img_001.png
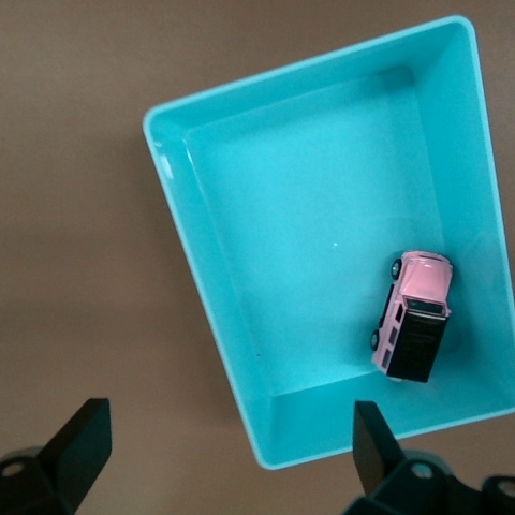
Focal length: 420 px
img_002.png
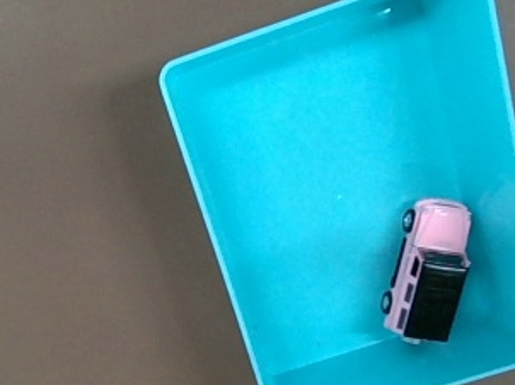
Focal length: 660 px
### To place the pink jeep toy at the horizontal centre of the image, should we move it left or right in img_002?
Left.

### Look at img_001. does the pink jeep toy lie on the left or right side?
Right.

